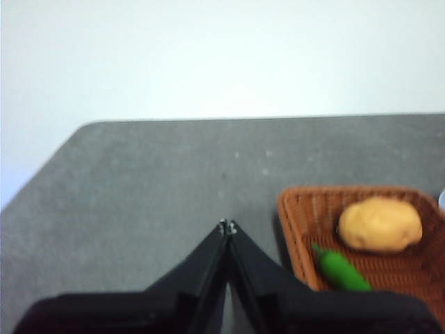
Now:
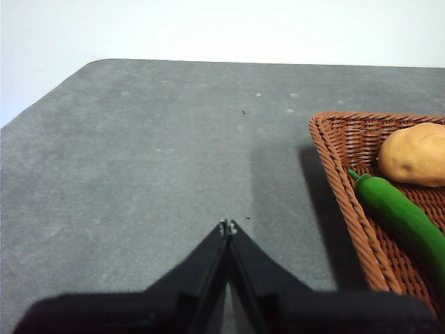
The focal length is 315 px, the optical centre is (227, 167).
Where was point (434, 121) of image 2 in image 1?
[384, 193]
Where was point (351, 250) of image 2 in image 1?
hidden
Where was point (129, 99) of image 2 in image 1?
[119, 168]
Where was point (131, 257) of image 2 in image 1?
out of view
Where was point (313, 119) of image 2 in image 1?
[280, 197]
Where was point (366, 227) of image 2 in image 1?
hidden
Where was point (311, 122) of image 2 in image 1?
[278, 199]
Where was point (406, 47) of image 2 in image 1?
[369, 98]
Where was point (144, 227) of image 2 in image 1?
hidden
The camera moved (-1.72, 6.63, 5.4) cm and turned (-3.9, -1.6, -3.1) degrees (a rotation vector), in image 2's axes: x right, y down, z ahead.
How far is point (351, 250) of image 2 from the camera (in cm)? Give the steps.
Match in image 1: hidden, so can't triangulate
Estimated depth ≈ 27.3 cm
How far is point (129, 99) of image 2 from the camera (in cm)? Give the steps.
Match in image 1: (119, 168)
Lens distortion: small
With the camera's turn undone = (119, 168) rotated by (3.9, 1.6, 3.1) degrees = (129, 141)
Parallax in y = 141 − 99 = 42 px
Pixels from centre = 141 − 167 = -26 px
Depth = (focal length × move down − pixels from centre × move ahead) / parallax = (315 × 6.63 − (-26) × 5.4) / 42 = (2088.45 − (-140.4)) / 42 = 2228.85 / 42 = 53.1 cm
